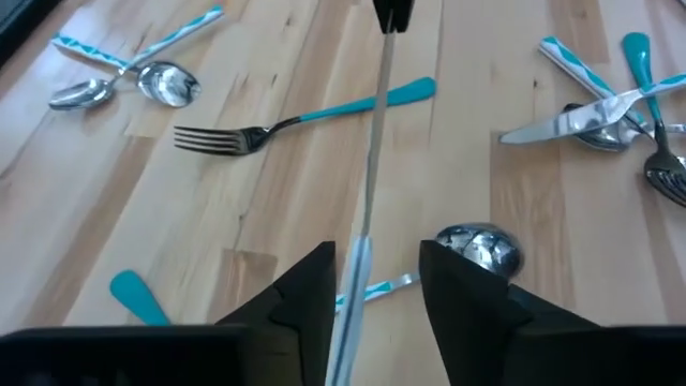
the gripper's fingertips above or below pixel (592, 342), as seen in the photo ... Above.
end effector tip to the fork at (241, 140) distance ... 199 millimetres.
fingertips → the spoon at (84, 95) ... 332 millimetres.
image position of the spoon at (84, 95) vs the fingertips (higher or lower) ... Higher.
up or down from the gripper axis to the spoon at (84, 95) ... Up.
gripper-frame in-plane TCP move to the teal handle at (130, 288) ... Left 154 millimetres and down 80 millimetres.
